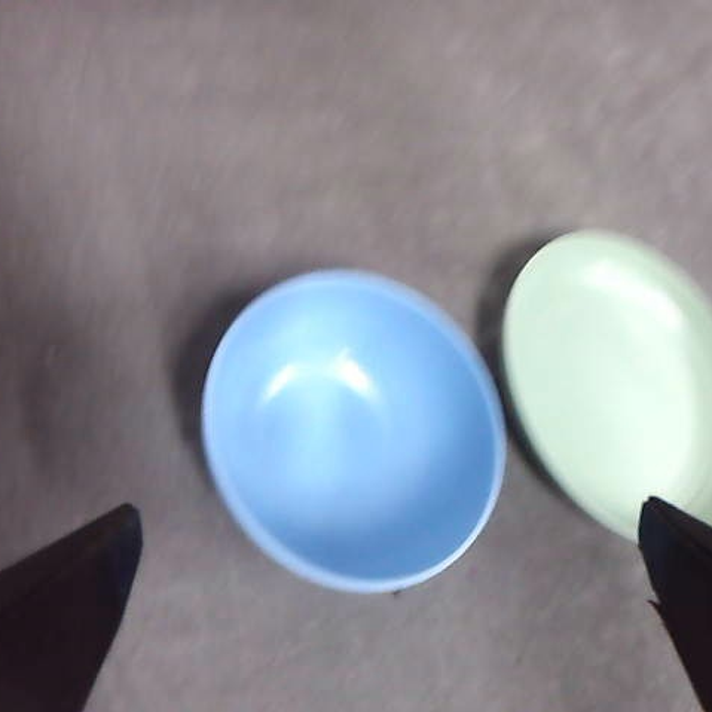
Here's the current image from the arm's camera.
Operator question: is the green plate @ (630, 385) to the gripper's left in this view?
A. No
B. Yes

A

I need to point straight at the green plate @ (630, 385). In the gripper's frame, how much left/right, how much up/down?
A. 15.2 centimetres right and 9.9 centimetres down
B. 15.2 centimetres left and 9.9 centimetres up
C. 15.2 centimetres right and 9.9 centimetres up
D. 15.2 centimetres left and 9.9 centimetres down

A

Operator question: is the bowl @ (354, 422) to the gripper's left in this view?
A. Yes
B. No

A

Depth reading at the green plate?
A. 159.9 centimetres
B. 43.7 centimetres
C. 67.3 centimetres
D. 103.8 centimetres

B

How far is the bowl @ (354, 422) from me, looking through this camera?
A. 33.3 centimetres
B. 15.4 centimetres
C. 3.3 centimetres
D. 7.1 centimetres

A

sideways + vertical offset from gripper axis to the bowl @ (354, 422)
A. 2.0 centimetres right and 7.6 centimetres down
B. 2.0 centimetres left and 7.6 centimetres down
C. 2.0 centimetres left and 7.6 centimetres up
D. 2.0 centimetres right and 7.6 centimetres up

B

